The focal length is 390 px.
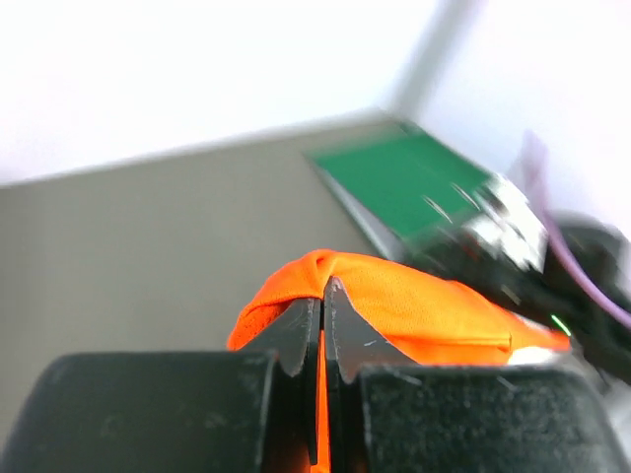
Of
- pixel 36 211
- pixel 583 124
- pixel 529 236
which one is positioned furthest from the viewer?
pixel 583 124

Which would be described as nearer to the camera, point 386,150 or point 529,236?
point 529,236

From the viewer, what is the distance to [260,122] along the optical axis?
0.759m

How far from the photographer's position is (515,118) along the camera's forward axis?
2.462 feet

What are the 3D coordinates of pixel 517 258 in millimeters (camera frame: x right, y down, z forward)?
(217, 24, 422)

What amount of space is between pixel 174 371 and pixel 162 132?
28.06 inches

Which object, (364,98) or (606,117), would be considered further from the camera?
(364,98)

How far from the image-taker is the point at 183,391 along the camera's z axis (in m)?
0.032

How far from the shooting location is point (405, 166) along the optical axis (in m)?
0.827

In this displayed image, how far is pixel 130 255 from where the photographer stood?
596 millimetres

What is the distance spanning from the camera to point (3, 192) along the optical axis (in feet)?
1.983

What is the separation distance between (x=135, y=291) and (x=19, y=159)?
27.1 cm

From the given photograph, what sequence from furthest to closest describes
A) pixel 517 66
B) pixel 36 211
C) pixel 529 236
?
pixel 517 66, pixel 36 211, pixel 529 236

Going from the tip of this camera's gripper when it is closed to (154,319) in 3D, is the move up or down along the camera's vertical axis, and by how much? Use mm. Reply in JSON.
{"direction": "down", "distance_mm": 100}

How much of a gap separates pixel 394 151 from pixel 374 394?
0.872m

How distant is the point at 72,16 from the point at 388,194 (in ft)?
1.805

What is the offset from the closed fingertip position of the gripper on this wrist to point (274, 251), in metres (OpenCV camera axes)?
(-0.080, 0.006, 0.515)

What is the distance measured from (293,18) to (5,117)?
1.434 ft

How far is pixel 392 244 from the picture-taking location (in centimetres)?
69.3

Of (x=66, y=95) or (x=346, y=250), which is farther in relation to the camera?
(x=346, y=250)

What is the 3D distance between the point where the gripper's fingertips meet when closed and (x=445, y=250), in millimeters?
337

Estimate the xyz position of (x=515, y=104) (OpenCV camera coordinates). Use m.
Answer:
(0.378, -0.257, 0.742)

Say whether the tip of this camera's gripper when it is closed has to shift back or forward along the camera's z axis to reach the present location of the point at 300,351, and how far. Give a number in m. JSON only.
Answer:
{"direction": "back", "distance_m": 0.071}

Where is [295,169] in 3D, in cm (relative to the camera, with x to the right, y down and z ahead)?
(-5.2, -13.7, 78.7)

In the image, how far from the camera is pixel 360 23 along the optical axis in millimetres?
673

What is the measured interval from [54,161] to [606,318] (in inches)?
30.02

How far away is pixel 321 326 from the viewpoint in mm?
97
